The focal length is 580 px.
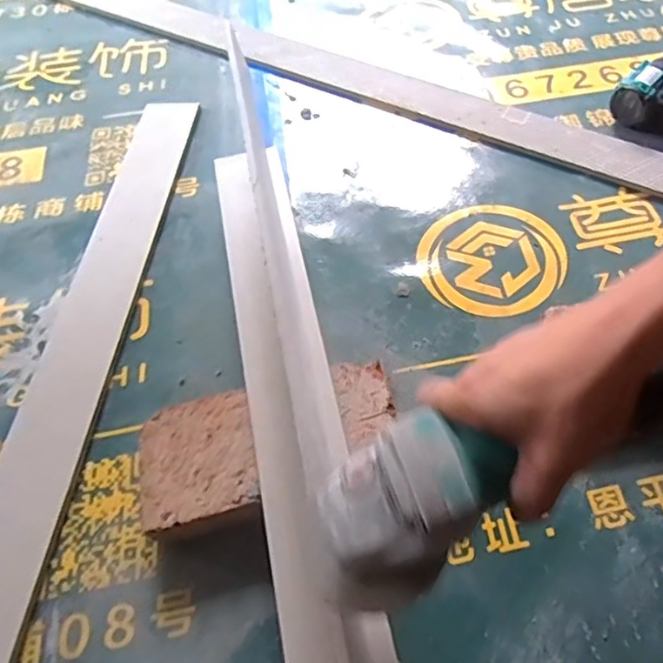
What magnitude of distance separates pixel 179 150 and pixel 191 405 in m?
0.394

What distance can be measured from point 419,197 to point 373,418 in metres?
0.326

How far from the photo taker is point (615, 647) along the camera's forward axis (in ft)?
1.419

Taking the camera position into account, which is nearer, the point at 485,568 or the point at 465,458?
the point at 465,458

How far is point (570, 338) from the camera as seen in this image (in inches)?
10.91

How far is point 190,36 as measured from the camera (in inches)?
37.25

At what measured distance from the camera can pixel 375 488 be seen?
0.333m

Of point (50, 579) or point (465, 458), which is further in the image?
point (50, 579)

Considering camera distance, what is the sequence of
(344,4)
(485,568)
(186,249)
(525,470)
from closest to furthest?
1. (525,470)
2. (485,568)
3. (186,249)
4. (344,4)

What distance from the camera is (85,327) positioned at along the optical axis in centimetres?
67.9

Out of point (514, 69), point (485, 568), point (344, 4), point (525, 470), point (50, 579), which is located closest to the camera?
point (525, 470)

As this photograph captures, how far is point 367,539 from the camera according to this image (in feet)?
1.067

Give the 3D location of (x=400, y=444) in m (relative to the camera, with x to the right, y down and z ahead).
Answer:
(0.040, 0.061, 0.320)

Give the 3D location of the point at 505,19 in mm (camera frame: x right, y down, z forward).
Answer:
(282, -500, 874)

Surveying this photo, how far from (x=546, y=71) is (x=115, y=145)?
621mm

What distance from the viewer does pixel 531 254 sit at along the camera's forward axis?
636 millimetres

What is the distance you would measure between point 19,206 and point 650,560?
2.635 ft

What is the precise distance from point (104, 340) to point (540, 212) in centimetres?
51.4

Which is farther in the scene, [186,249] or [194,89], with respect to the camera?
[194,89]

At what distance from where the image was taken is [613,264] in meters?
0.612

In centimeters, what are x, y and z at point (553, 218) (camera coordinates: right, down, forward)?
(26.8, -13.5, 65.7)

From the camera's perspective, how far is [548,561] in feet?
1.540

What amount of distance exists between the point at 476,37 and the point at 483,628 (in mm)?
811
